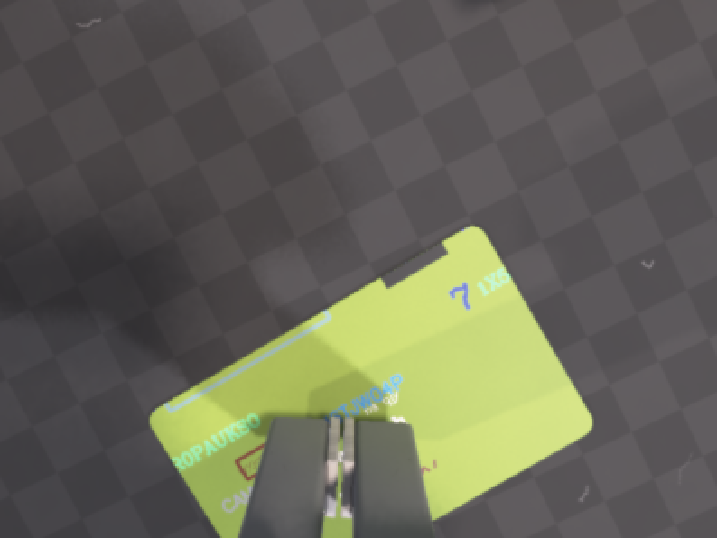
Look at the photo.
What is the lateral distance, with direction, from the gripper tips to the card? I need it in centimetres. Tell me briefly.

About 1.1 centimetres to the right.

What is the lateral distance, with direction, from the gripper tips to the point at (582,466)? I need it in centimetres. Tell me briefly.

About 5.4 centimetres to the right.

How far must the end effector travel sideways and vertically to aim directly at the point at (338,172)? I need it in centimetres. Reply in plain English.

0.1 centimetres to the left and 5.8 centimetres up, then it's aligned.

What distance along the pointing axis separates the jaws from the card? I need it in centimetres. Answer in a sentence.

The card is 0.7 centimetres ahead.

Up-down offset from the TCP line to the card, per the wrist camera? I need it in centimetres. Answer in a sentence.

It's 1.5 centimetres up.

